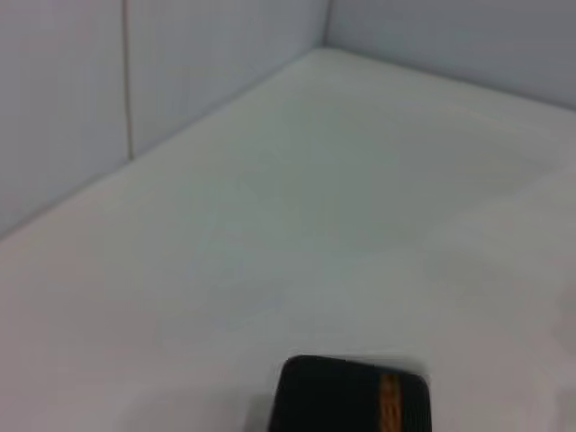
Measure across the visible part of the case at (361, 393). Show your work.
Physical span: about 6.9 cm
Endpoints: (275, 393), (429, 393)
Span in pixels = 429 - 275 = 154 px
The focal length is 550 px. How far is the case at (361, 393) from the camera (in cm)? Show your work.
Depth = focal length * physical span / span in pixels = 550 * 6.9 / 154 = 24.6 cm
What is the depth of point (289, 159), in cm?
41.9
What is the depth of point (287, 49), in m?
0.58
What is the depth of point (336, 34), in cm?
67.4
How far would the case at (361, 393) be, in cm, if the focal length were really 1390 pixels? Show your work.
Depth = focal length * physical span / span in pixels = 1390 * 6.9 / 154 = 62.3 cm
